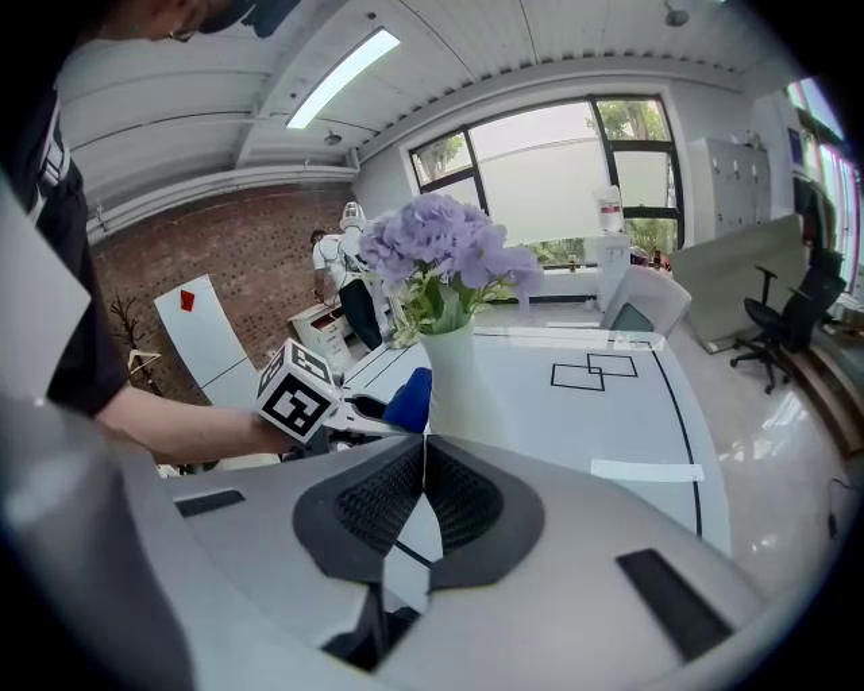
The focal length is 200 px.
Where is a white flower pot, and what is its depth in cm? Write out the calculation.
Location: (463, 409)
Endpoints: (430, 400), (485, 384)
Size in the image = sqrt((485 - 430)^2 + (400 - 384)^2) = 57 px
True size ≈ 6.2 cm
Distance = focal length * true size / size in the image = 200 * 6.2 / 57 = 21.8 cm
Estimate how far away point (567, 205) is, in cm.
200.8
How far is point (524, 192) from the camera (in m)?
2.203
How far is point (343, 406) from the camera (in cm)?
23.8
